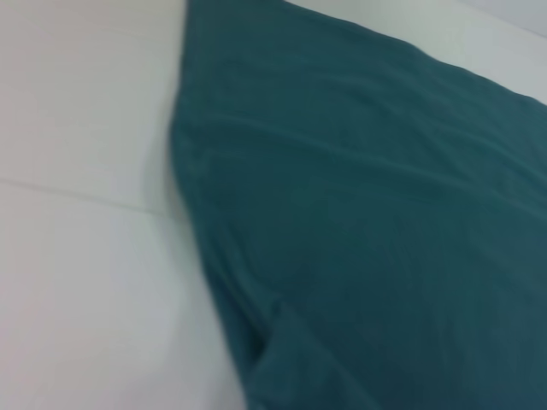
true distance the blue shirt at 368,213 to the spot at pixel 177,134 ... 140 millimetres.
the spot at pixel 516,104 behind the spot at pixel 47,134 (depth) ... 291 millimetres.
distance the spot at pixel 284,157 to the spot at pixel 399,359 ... 156 millimetres.
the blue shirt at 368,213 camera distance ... 357 millimetres.
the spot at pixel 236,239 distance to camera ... 295 millimetres.
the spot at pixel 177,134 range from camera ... 340 millimetres.
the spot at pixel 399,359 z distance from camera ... 279 millimetres.
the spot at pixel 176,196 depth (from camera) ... 304 millimetres.
